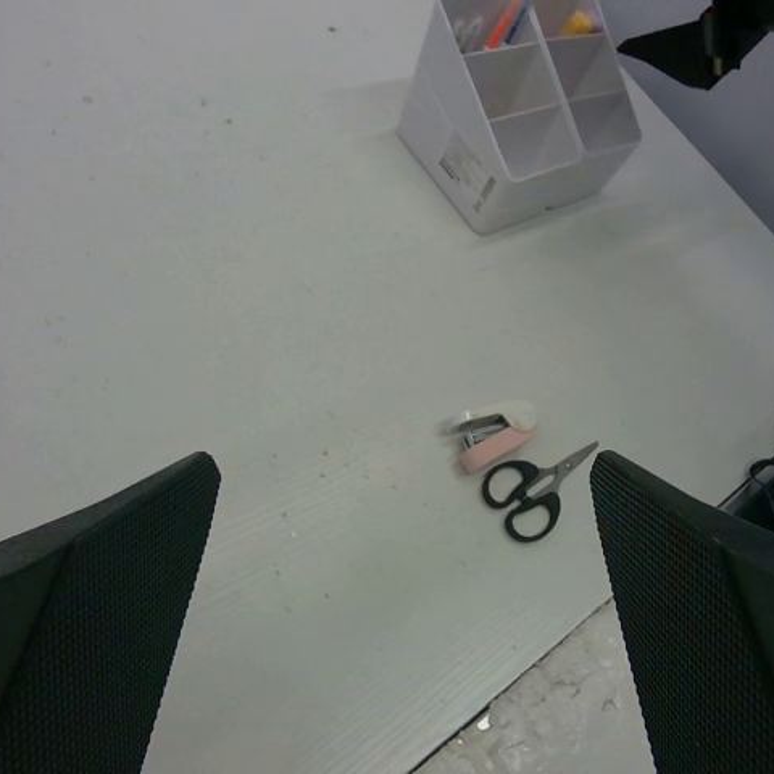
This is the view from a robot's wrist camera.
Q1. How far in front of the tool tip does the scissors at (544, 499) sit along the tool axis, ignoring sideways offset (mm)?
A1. 165 mm more.

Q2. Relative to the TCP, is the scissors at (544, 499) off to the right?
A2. yep

